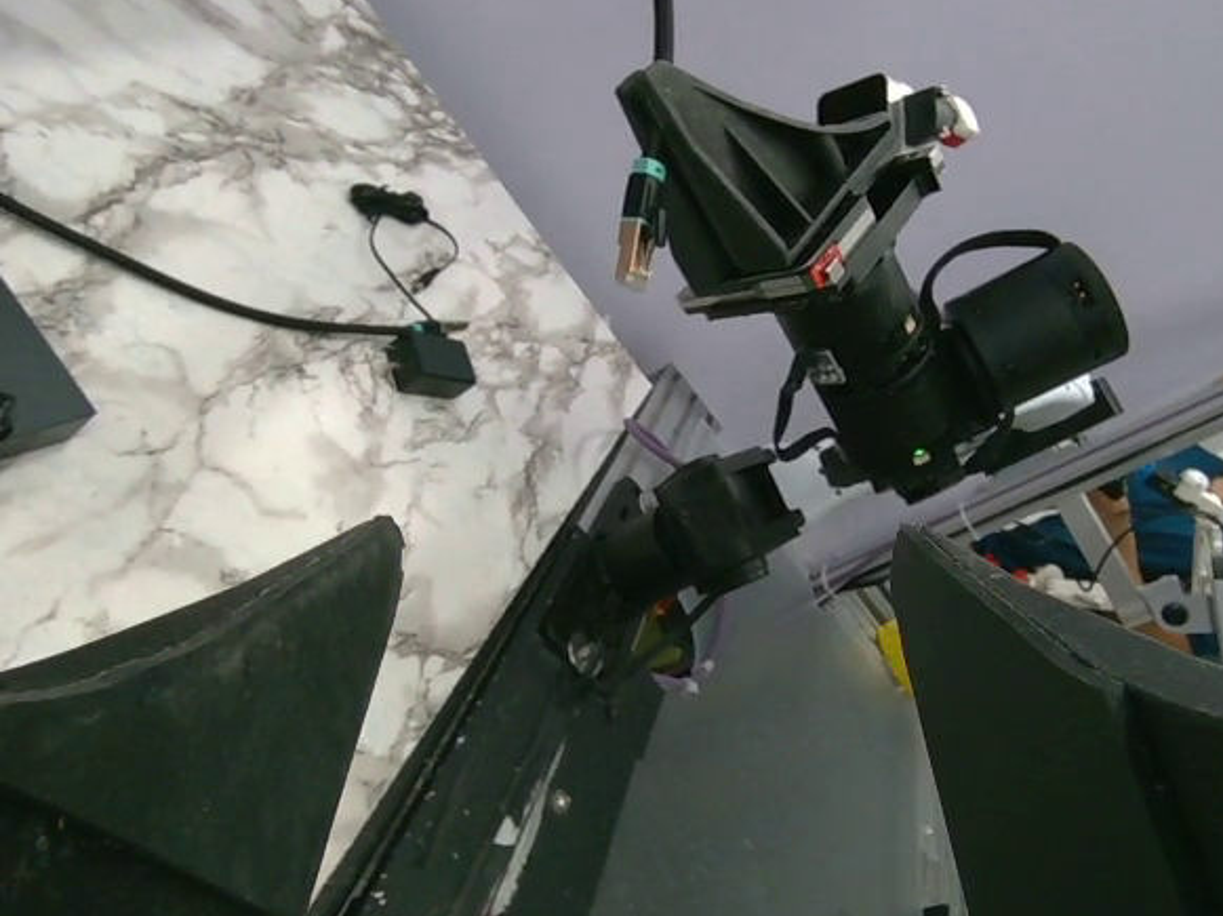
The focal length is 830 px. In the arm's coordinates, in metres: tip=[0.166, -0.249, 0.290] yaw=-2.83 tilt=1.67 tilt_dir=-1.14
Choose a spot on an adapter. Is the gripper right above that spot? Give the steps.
Adapter: at (432, 367)
Spot straight below the gripper: (2, 908)
Gap right in the picture ≈ 0.057 m
Gap up in the picture ≈ 0.326 m
Picture right, in the arm's axes = (cos(yaw), sin(yaw)) = (cos(-2.83), sin(-2.83)) = (-0.952, -0.307)
Picture up, in the arm's axes = (-sin(yaw), cos(yaw)) = (0.307, -0.952)
Move = gap right × picture right + gap up × picture up = 0.057 × (-0.952, -0.307) + 0.326 × (0.307, -0.952) = (0.046, -0.328) m
Target = tip + move = (0.166, -0.249) + (0.046, -0.328) = (0.212, -0.577) m
Length of the move = √(0.046² + (-0.328)²) = 0.331 m
Lined up (within 0.02 m)? 0.331 ≥ 0.02, so no
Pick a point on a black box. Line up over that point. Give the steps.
Black box: at (49, 409)
Spot straight below the gripper: (2, 908)
Gap right in the picture ≈ -0.085 m (as if seen from straight overhead; perspective puts the point's pixel right of the landing spot)
Gap up in the picture ≈ 0.153 m
Picture right, in the arm's axes = (cos(yaw), sin(yaw)) = (cos(-2.83), sin(-2.83)) = (-0.952, -0.307)
Picture up, in the arm's axes = (-sin(yaw), cos(yaw)) = (0.307, -0.952)
Move = gap right × picture right + gap up × picture up = -0.085 × (-0.952, -0.307) + 0.153 × (0.307, -0.952) = (0.128, -0.120) m
Target = tip + move = (0.166, -0.249) + (0.128, -0.120) = (0.294, -0.369) m
Length of the move = √(0.128² + (-0.120)²) = 0.175 m
Already lined up (within 0.02 m)? 0.175 ≥ 0.02, so no
